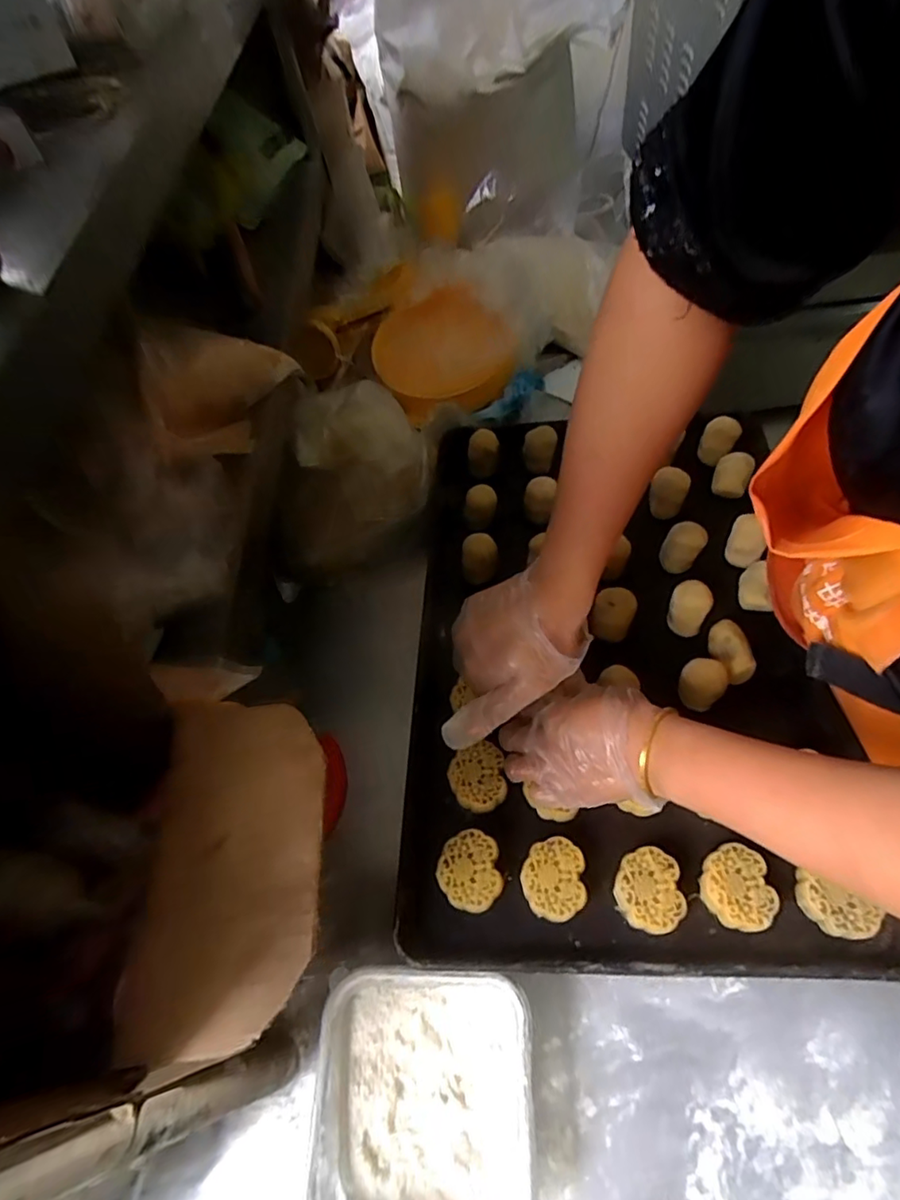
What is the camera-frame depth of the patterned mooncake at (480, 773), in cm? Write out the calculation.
Edge pixels: (482, 741), (482, 814)
Real span across the line of sight: about 6.7 cm
Apparent span = 814 - 741 = 73 px
Focal length: about 570 px
Distance from the camera = focal length * real span / apparent span = 570 * 6.7 / 73 = 52.3 cm
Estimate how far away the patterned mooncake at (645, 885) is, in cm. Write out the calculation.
Edge pixels: (651, 846), (651, 935)
Real span across the line of sight: about 7.2 cm
Apparent span = 935 - 846 = 89 px
Distance from the camera = focal length * real span / apparent span = 570 * 7.2 / 89 = 46.1 cm
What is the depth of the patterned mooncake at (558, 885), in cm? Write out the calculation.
Edge pixels: (554, 836), (554, 923)
Real span across the line of sight: about 7.3 cm
Apparent span = 923 - 836 = 87 px
Distance from the camera = focal length * real span / apparent span = 570 * 7.3 / 87 = 47.8 cm
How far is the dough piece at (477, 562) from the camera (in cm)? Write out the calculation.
Edge pixels: (480, 532), (480, 585)
Real span across the line of sight: about 5.9 cm
Apparent span = 585 - 532 = 53 px
Distance from the camera = focal length * real span / apparent span = 570 * 5.9 / 53 = 63.5 cm
